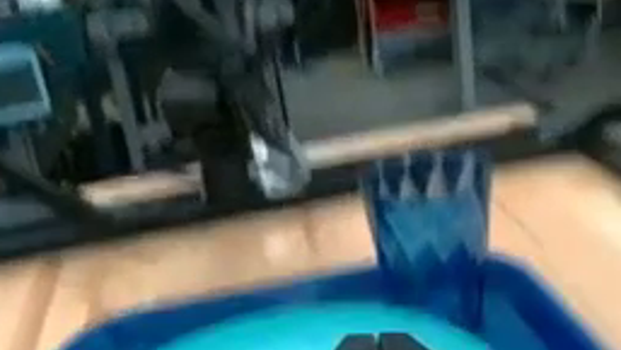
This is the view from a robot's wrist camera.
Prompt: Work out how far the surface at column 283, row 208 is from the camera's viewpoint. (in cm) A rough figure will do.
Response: Looks like 79 centimeters.

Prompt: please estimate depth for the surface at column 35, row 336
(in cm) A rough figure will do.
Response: Its depth is about 60 centimeters.

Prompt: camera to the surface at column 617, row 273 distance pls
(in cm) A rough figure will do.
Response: 58 centimeters or so.

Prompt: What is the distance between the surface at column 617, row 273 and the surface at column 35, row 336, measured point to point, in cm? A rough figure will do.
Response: Approximately 45 centimeters.

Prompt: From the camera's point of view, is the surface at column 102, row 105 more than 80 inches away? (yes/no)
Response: yes

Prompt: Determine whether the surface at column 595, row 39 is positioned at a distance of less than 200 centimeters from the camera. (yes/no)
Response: no

